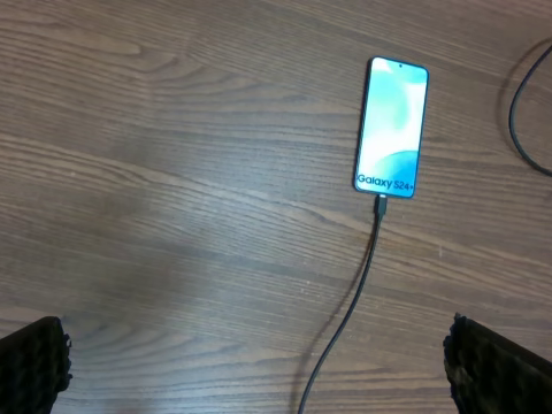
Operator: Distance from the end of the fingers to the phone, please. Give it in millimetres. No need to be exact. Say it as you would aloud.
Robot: Three hundred ninety-six millimetres.
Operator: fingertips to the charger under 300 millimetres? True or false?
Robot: False.
